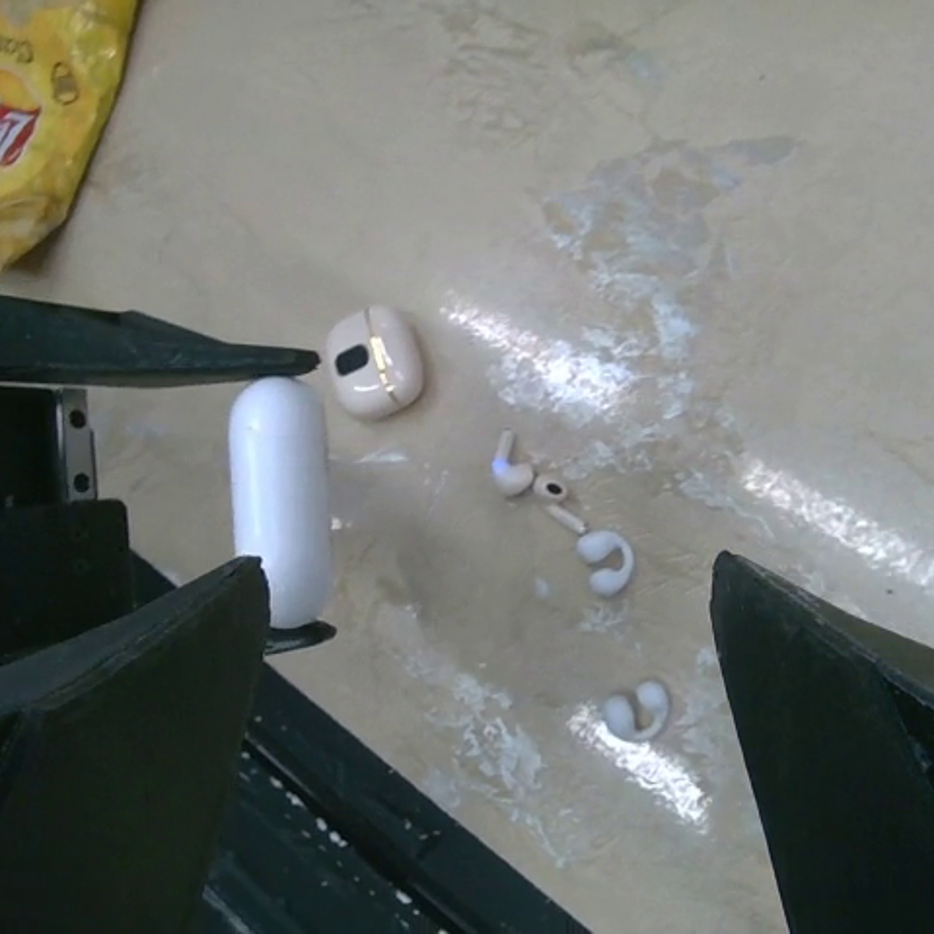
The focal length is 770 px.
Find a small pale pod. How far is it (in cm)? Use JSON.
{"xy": [637, 718], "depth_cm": 32.1}
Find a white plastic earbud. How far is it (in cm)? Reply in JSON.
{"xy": [514, 477], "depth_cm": 34.2}
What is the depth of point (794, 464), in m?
0.318
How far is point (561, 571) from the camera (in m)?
0.342
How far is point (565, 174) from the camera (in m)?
0.371
